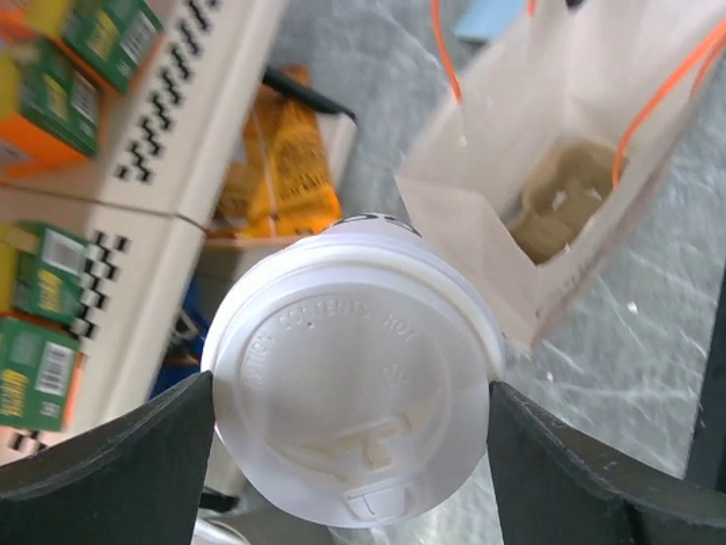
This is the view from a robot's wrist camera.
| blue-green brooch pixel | not in frame |
| bag position in the image | <580, 178> |
| lid in frame | yes |
